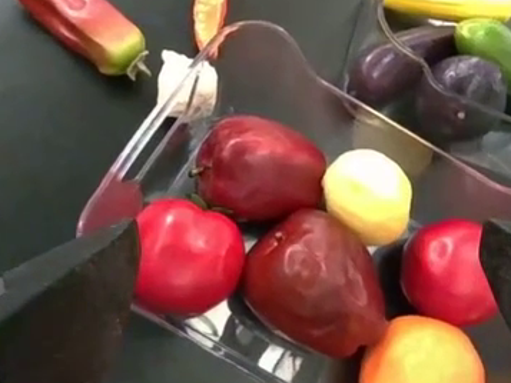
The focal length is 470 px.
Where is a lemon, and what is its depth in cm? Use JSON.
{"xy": [370, 193], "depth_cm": 27.6}
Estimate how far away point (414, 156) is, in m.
0.31
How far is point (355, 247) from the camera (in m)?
0.27
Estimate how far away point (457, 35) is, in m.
0.37
